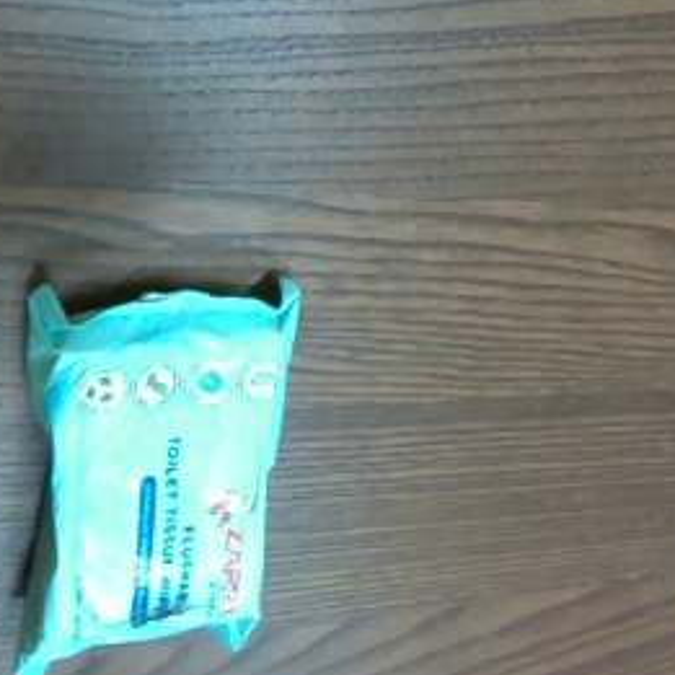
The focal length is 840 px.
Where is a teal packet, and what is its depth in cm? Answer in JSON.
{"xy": [156, 371], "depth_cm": 23.1}
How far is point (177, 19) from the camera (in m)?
0.224
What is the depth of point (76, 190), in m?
0.230
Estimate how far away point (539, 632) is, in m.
0.351
